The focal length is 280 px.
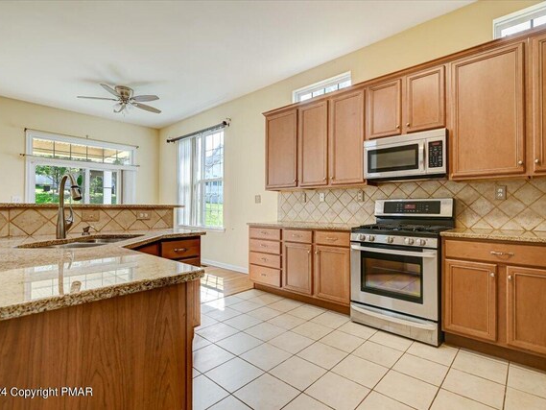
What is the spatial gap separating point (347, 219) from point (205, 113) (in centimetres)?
370

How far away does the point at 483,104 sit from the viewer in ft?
7.49

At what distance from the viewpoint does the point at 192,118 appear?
597 cm

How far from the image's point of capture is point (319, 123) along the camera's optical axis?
11.2 ft

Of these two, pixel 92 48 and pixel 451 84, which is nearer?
pixel 451 84

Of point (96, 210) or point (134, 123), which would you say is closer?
point (96, 210)

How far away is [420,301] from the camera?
7.65 feet

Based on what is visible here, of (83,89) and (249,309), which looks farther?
(83,89)

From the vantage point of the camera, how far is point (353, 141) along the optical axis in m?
3.09

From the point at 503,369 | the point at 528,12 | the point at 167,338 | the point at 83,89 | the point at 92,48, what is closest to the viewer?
the point at 167,338

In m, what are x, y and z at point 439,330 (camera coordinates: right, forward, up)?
(1.34, 2.27, -1.01)

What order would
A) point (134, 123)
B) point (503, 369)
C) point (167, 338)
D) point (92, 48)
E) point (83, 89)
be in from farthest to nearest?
point (134, 123)
point (83, 89)
point (92, 48)
point (503, 369)
point (167, 338)

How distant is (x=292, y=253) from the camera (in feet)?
11.1

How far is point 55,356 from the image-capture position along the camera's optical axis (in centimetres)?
74

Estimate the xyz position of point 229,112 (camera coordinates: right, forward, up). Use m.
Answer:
(-0.77, 5.09, 1.64)

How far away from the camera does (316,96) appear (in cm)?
361

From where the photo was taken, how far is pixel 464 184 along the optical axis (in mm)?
2599

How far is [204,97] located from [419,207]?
3.93 m

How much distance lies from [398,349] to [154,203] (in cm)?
597

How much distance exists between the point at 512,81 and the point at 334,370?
2533 mm

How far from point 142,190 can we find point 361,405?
6.22m

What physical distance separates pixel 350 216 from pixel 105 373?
9.74ft

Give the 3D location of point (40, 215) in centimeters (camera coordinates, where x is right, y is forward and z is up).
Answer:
(-173, 215, -8)
